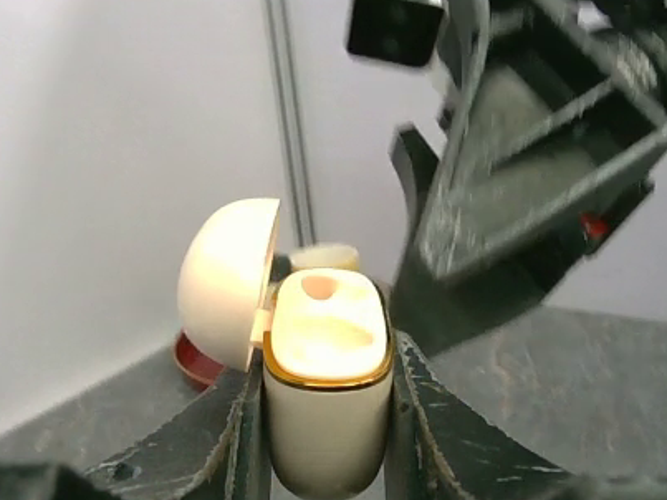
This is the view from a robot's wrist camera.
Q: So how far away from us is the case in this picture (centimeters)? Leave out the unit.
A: 10.7
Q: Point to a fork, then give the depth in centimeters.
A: no fork visible
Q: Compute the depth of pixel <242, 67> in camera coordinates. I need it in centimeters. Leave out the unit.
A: 94.1
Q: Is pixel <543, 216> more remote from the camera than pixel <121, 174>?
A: no
